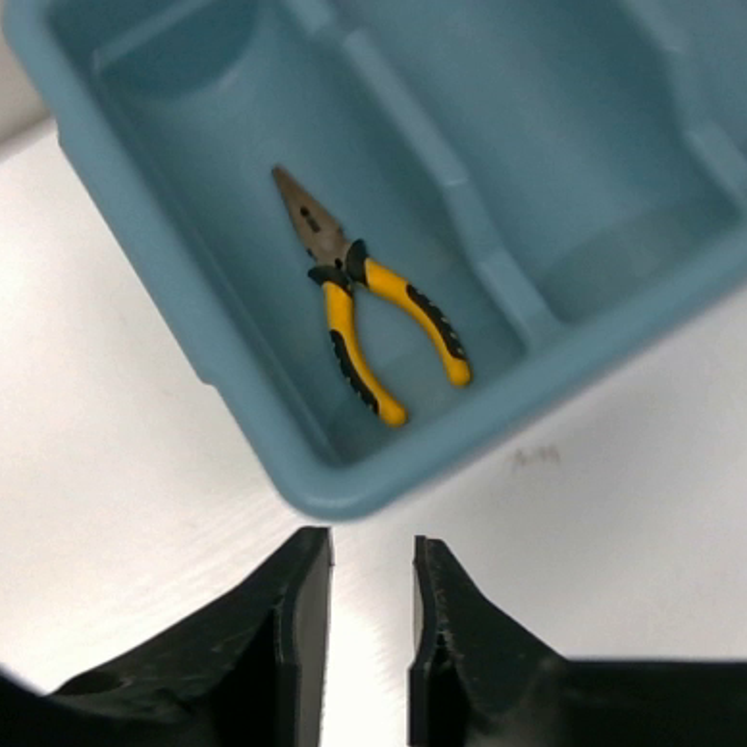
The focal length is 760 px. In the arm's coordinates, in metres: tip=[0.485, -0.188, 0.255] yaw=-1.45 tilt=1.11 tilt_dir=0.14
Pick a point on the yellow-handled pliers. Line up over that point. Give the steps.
Yellow-handled pliers: at (343, 264)
Spot straight below the gripper: (409, 607)
Error right in the picture ≈ -0.033 m
Error up in the picture ≈ 0.171 m
Picture right, in the arm's axes = (cos(yaw), sin(yaw)) = (cos(-1.45), sin(-1.45)) = (0.121, -0.993)
Picture up, in the arm's axes = (-sin(yaw), cos(yaw)) = (0.993, 0.121)
Move = error right · picture right + error up · picture up = -0.033 · (0.121, -0.993) + 0.171 · (0.993, 0.121) = (0.166, 0.053) m
New position = tip + move = (0.485, -0.188) + (0.166, 0.053) = (0.651, -0.135) m
Length of the move = √(0.166² + 0.053²) = 0.174 m
Lined up before the move (within 0.02 m)? 0.174 ≥ 0.02, so no
